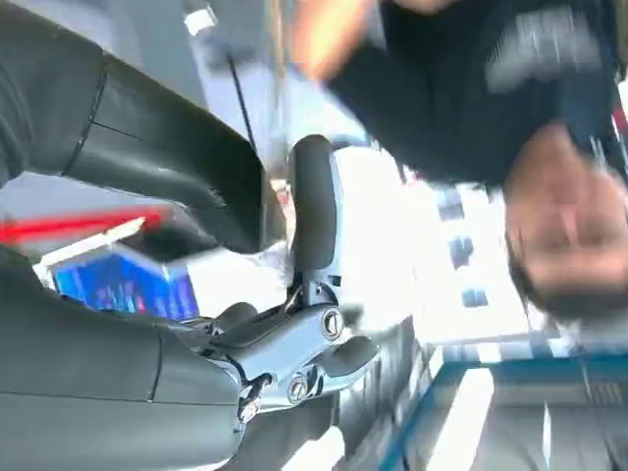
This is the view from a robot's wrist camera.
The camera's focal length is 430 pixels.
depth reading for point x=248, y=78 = 263 cm.
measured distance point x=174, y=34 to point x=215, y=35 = 83 cm.
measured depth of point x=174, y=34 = 127 cm.
